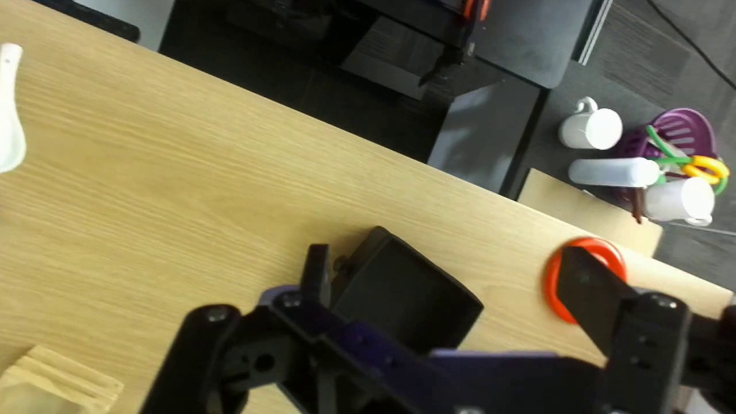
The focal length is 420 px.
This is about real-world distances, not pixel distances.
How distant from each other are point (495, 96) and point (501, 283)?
734 mm

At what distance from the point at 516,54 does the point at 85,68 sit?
57.8cm

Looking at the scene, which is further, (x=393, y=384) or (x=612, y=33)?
(x=612, y=33)

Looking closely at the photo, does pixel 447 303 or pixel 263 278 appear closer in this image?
pixel 263 278

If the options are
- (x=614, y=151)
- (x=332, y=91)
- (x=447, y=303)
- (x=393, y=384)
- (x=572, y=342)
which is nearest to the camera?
(x=393, y=384)

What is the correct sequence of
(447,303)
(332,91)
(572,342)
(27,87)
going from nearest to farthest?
1. (27,87)
2. (447,303)
3. (572,342)
4. (332,91)

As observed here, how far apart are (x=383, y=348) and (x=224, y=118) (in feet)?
1.582

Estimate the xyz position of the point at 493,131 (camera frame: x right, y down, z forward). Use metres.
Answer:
(0.339, -0.211, 1.143)

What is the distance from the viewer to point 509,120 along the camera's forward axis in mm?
1114

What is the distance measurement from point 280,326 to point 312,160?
445 millimetres

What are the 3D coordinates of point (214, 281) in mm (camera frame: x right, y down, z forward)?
(-194, 91, 533)

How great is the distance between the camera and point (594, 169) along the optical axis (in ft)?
3.386

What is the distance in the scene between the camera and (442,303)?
0.596 metres

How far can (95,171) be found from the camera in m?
0.491

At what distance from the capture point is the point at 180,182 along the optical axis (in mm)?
512

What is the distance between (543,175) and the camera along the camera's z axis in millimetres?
1052

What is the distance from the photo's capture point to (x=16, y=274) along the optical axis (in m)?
0.486

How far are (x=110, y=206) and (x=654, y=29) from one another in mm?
2009

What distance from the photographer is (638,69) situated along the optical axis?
168.8cm

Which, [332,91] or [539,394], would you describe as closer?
[539,394]

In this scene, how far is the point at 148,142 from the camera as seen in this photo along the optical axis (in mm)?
499

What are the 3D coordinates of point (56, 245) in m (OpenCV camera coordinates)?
(-0.363, 0.042, 0.491)

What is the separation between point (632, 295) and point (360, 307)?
0.470m
